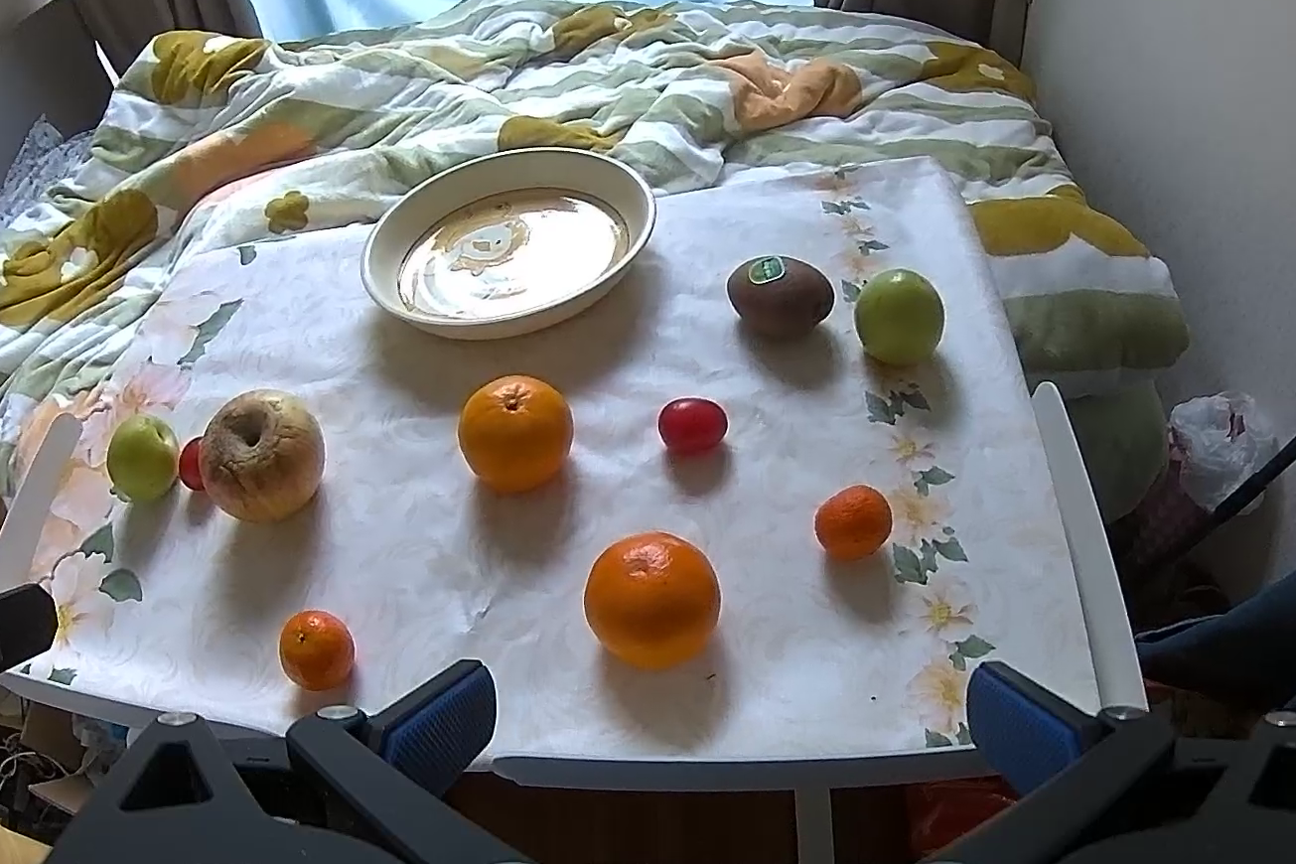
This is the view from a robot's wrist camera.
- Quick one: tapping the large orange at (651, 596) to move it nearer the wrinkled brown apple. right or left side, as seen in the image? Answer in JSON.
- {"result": "right"}
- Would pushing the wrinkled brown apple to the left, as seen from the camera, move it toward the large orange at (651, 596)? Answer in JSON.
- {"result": "no"}
